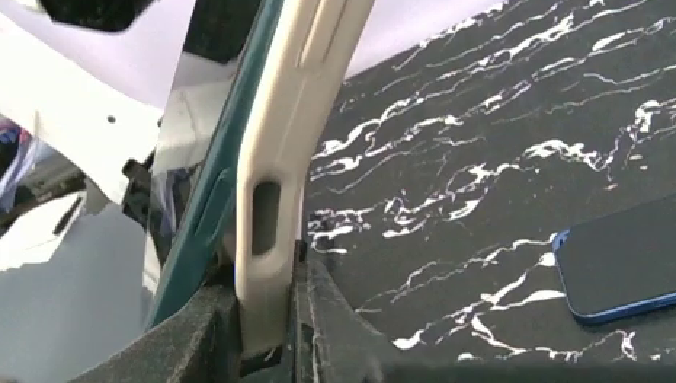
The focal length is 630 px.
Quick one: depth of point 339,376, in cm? 7.8 centimetres
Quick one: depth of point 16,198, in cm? 95.3 centimetres
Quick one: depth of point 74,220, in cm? 82.9 centimetres
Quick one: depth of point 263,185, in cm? 10.4 centimetres
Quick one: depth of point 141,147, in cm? 43.7 centimetres
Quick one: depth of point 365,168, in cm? 57.3 centimetres
